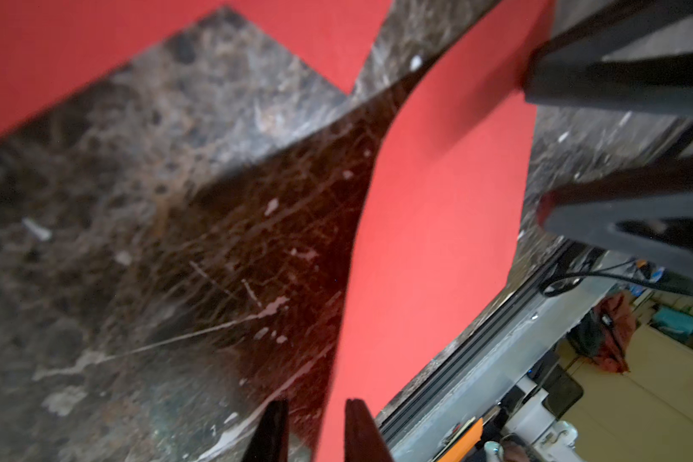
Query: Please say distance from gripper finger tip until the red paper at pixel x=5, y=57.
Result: 103 millimeters
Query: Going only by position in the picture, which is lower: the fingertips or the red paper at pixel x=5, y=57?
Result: the fingertips
